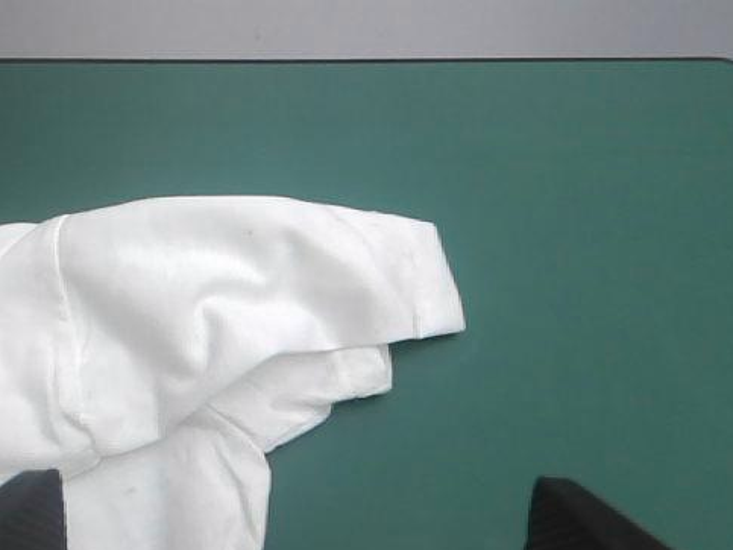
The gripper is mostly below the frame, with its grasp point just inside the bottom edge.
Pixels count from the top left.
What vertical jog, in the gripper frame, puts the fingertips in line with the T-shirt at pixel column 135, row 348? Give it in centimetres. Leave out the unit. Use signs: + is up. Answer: -4.4
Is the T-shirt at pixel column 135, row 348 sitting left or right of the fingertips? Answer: left
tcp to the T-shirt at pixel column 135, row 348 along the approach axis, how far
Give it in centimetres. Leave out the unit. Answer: 18.3
